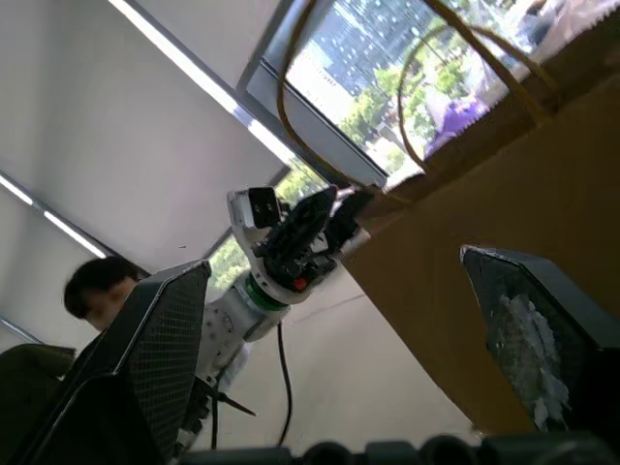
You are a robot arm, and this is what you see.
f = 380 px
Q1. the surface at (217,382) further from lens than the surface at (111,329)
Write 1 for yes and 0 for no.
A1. 1

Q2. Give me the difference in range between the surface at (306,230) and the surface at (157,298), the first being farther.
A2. About 219 mm

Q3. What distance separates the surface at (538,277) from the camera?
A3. About 72 mm

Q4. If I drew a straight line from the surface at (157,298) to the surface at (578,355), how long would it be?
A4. About 74 mm

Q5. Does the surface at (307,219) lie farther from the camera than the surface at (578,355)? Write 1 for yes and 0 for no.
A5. 1

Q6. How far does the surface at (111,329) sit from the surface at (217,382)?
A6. About 334 mm

